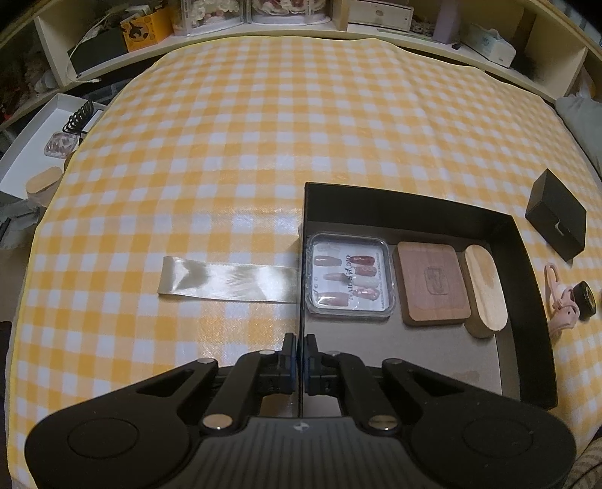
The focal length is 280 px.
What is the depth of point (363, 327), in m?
0.213
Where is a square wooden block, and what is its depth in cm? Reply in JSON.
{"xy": [433, 287], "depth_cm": 22.0}
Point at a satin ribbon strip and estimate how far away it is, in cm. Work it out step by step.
Pixel: (230, 284)
Endpoints: (226, 301), (229, 263)
Size in pixels = √((229 − 226)² + (301 − 263)²) = 38 px
Actual size ≈ 3.2 cm
Depth = focal length × actual size ÷ size in pixels = 280 × 3.2 ÷ 38 = 23.6 cm
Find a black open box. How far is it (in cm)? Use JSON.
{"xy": [524, 270], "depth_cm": 19.4}
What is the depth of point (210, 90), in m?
0.326
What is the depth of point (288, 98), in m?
0.323
